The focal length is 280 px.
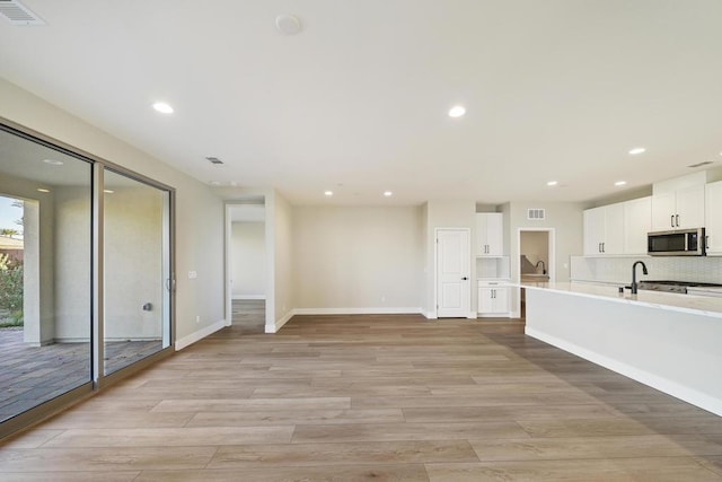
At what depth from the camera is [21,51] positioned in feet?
5.92

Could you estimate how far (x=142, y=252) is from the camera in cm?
406

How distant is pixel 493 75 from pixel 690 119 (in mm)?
2259

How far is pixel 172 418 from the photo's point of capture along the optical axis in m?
2.44

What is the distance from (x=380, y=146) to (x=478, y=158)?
54.9 inches

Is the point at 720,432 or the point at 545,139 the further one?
the point at 545,139

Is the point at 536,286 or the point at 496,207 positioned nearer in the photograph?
the point at 536,286

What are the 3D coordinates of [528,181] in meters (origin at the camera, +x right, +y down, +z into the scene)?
(2.88, -1.03, 4.86)

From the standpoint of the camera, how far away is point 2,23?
5.22 feet

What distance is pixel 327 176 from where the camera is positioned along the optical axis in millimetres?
4566

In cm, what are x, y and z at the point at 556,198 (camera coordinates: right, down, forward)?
(429, -94, 619)

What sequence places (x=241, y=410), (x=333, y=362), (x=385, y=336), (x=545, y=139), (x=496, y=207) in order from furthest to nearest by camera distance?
1. (x=496, y=207)
2. (x=385, y=336)
3. (x=333, y=362)
4. (x=545, y=139)
5. (x=241, y=410)

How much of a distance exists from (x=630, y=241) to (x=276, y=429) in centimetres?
680

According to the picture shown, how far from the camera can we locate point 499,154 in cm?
358

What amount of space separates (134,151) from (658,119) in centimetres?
565

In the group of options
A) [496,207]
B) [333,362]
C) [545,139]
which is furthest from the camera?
[496,207]

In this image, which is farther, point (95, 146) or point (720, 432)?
point (95, 146)

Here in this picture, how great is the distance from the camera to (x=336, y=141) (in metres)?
3.19

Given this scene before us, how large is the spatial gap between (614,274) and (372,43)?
23.2 ft

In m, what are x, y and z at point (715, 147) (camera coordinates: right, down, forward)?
(4.23, -1.12, 3.37)

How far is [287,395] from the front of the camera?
2840 mm

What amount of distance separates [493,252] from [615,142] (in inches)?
146

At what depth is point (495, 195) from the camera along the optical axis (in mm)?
5988
